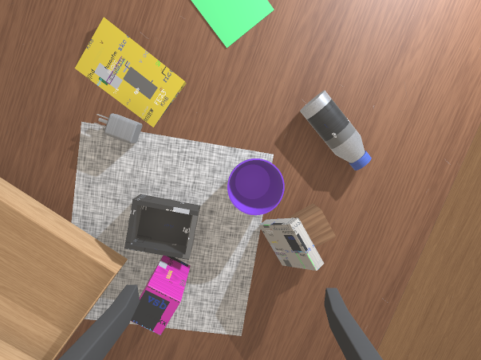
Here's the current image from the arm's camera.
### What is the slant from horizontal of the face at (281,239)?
62 deg.

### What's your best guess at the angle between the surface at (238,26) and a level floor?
0 deg.

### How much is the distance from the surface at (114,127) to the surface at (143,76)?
82 mm.

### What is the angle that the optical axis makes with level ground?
83 deg.

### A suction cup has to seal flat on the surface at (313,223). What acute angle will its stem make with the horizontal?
90 deg.

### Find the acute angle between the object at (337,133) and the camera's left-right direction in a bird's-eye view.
49 deg.

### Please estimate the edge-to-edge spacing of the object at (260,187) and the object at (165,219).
49 mm.

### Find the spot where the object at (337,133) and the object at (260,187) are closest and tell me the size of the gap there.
83 mm.

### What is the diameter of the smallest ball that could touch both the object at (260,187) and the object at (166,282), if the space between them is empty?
124 mm.

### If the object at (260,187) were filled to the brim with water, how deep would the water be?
57 mm.

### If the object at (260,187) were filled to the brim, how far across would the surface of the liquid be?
73 mm.

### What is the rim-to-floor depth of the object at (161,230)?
38 mm.

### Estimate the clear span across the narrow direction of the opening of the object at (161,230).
58 mm.

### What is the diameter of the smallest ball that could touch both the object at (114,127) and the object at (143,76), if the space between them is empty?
6 mm.

